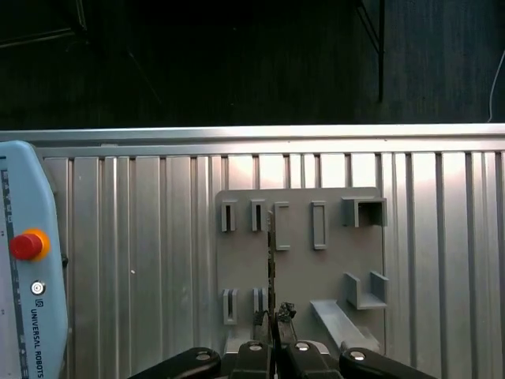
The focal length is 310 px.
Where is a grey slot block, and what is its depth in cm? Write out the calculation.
Position in the image: (319, 213)
Opposite edges: (319, 200), (319, 249)
Apparent size = 249 - 200 = 49 px
Real size ~ 6.0 cm
Distance = focal length * real size / apparent size = 310 * 6.0 / 49 = 38.0 cm
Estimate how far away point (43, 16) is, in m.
1.226
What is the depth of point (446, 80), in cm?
127.5
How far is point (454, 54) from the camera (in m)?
1.283
